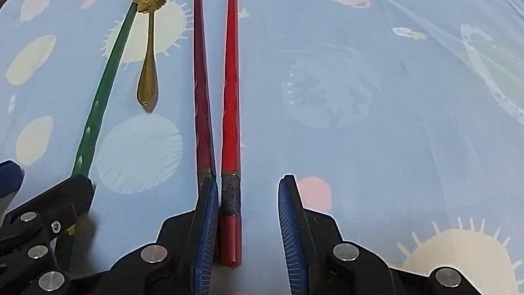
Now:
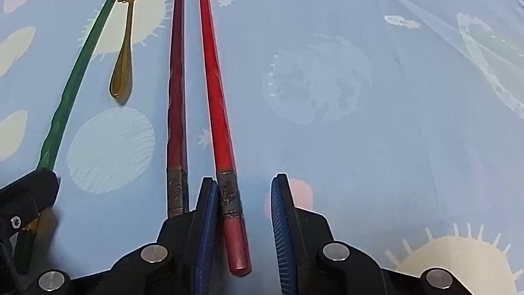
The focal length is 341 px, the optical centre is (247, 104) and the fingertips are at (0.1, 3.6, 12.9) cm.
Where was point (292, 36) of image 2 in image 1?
[307, 47]
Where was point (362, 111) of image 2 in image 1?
[373, 116]
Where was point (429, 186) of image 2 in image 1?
[434, 184]
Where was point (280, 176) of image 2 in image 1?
[287, 178]
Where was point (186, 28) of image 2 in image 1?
[207, 39]
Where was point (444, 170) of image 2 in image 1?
[448, 170]
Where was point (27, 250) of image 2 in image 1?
[66, 253]
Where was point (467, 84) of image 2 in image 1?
[469, 91]
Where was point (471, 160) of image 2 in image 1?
[472, 160]
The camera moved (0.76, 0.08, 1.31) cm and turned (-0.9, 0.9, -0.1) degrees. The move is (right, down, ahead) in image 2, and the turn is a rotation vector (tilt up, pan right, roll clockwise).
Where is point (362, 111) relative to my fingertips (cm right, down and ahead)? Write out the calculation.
Same point in image 1: (373, 116)
Lens distortion: small
Without the rotation = (373, 116) rotated by (0.9, -0.9, 0.1) degrees = (367, 111)
Disparity in x = 367 − 362 = 5 px, too small to triangulate
Depth ≈ 14.1 cm
Right of the camera ≈ 5.0 cm
Down from the camera ≈ 0.3 cm
Offset = (right, down, depth) − fingertips = (5.0, 0.3, 14.1) − (0.1, 3.6, 12.9) = (4.9, -3.3, 1.2) cm
Would closing now pinch that exact spot? no
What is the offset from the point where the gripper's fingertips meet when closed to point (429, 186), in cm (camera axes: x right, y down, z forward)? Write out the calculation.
Same point in image 1: (434, 184)
Lens distortion: too large to triangulate
Depth ≈ 11.5 cm
Right of the camera ≈ 7.0 cm
Down from the camera ≈ 3.1 cm
Offset = (right, down, depth) − fingertips = (7.0, 3.1, 11.5) − (0.1, 3.6, 12.9) = (6.9, -0.5, -1.4) cm
Would closing now pinch that exact spot? no
